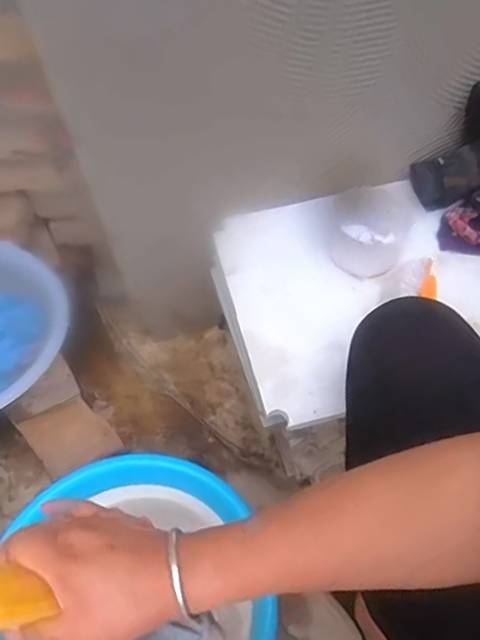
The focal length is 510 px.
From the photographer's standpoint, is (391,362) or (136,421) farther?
(136,421)

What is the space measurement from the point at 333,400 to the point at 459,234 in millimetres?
317

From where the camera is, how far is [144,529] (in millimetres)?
367

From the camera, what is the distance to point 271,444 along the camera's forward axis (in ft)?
2.51

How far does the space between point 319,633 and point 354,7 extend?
30.87 inches

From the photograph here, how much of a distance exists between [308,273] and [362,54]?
11.20 inches

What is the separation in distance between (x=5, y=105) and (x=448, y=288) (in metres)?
0.64

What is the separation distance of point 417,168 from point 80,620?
70.4 cm

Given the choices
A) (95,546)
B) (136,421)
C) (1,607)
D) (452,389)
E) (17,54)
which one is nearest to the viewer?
(1,607)

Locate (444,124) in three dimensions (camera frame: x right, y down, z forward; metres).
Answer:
(0.303, -0.289, 0.756)

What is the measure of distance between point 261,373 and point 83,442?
0.32 metres

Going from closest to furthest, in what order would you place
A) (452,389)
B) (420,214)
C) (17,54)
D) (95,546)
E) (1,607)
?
1. (1,607)
2. (95,546)
3. (452,389)
4. (17,54)
5. (420,214)

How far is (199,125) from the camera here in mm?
694

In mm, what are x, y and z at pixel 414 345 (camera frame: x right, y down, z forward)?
(170, 25, 497)

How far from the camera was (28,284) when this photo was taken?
30.94 inches

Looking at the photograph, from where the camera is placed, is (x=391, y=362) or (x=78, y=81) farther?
(x=78, y=81)

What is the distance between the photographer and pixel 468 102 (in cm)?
72.3

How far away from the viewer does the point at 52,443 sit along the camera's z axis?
764 mm

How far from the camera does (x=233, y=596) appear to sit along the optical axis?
1.093 ft

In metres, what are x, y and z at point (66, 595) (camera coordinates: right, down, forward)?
(-0.110, 0.175, 0.323)

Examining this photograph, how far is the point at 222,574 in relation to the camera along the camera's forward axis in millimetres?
337

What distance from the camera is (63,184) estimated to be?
0.79m

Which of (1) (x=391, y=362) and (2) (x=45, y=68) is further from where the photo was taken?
(2) (x=45, y=68)
